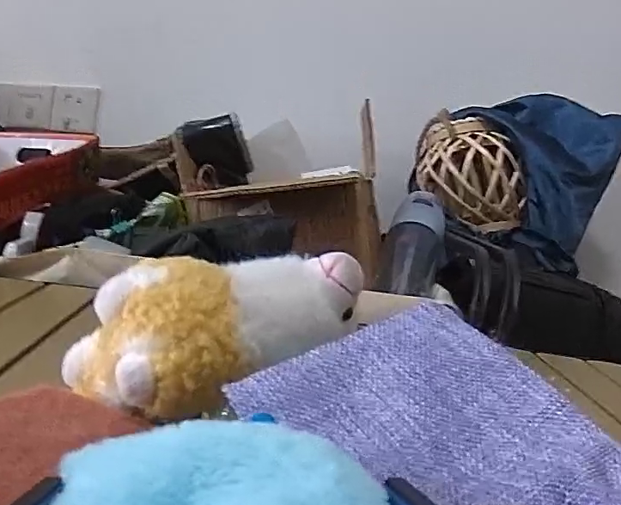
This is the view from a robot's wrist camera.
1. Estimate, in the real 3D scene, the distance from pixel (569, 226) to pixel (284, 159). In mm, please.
475 millimetres
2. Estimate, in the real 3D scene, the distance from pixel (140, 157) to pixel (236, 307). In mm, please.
865 millimetres
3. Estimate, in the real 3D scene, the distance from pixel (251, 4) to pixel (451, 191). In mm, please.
496 millimetres
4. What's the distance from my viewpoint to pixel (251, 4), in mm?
Pixel (251, 4) sits about 1124 millimetres away.
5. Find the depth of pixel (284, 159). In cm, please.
About 102.7 centimetres.
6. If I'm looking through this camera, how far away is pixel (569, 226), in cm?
Roughly 98.7 centimetres from the viewpoint.
